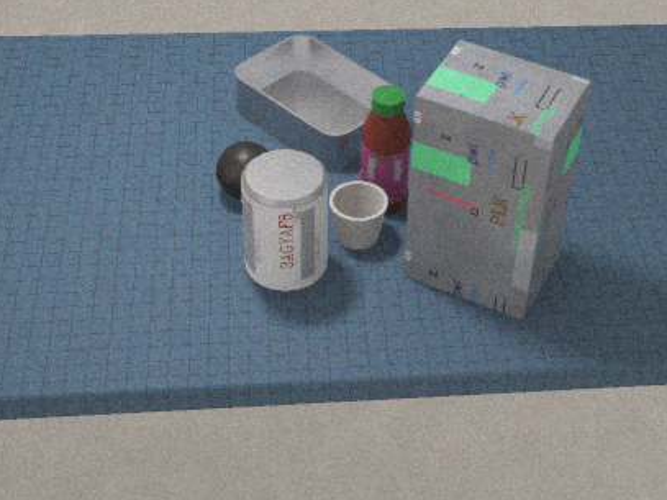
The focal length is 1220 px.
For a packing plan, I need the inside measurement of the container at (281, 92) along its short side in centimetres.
about 9.9 cm

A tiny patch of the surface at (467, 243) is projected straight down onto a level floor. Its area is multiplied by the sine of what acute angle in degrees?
about 0°

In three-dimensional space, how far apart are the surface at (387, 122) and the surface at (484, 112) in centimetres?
about 16.1 cm

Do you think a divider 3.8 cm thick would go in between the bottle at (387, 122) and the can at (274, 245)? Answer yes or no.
yes

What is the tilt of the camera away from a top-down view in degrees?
about 45°

